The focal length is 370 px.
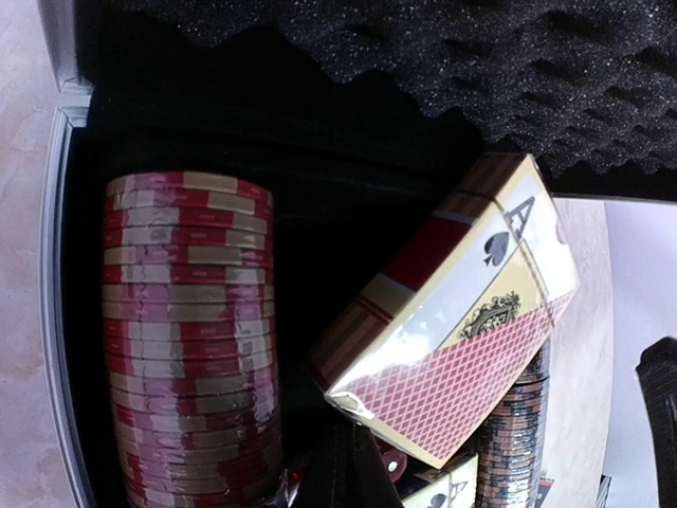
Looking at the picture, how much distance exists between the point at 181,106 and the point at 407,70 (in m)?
0.052

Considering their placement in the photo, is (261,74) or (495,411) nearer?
(261,74)

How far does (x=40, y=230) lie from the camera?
7.7 cm

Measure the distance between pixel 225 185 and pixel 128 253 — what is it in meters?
0.022

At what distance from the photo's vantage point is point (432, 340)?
9.8 cm

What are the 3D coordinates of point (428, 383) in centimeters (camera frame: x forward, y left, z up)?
(10.1, -2.6, -3.7)

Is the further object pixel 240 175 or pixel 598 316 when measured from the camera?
pixel 598 316

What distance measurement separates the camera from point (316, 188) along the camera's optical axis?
3.65 inches

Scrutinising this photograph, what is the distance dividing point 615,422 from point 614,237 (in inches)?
12.15

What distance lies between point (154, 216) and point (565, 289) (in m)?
0.134

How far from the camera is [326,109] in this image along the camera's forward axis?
0.279ft

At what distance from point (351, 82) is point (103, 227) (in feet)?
0.215

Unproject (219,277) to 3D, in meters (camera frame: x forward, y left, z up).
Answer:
(0.065, 0.022, -0.004)

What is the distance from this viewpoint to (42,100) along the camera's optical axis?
0.252 feet

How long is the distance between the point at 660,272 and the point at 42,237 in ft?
2.035

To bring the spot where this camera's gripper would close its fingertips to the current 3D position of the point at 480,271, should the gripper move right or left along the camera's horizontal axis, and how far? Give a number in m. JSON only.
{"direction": "right", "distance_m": 0.038}

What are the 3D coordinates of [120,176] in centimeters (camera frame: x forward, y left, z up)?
(6.2, 4.2, 1.5)

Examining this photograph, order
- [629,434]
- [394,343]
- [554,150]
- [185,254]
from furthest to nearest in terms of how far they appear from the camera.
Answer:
[629,434] → [554,150] → [394,343] → [185,254]

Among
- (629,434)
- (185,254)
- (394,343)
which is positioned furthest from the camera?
(629,434)

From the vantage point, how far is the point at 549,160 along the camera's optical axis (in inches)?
5.83

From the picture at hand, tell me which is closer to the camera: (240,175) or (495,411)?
(240,175)

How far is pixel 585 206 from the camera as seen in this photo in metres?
0.346

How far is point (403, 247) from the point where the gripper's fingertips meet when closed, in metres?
0.057

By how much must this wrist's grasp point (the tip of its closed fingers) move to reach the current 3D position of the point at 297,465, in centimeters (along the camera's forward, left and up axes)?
(0.3, 1.4, -1.1)

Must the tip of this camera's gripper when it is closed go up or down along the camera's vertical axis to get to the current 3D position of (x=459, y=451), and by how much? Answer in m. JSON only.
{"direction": "down", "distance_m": 0.036}

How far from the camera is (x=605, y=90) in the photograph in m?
0.068

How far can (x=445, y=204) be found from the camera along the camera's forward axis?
0.109 meters
